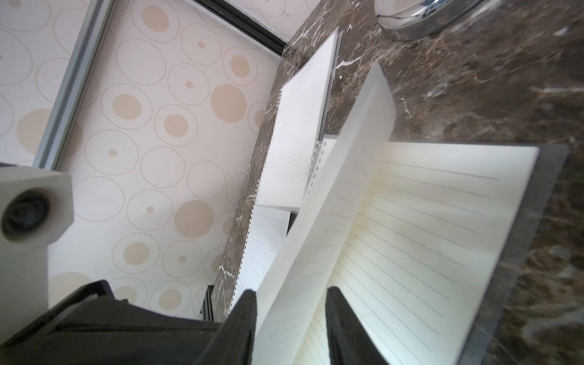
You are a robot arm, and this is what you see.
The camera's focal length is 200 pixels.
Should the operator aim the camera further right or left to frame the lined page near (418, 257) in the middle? right
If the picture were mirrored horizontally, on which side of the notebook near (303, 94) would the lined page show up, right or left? left
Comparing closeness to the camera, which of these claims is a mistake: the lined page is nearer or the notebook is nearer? the notebook is nearer
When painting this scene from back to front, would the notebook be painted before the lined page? yes
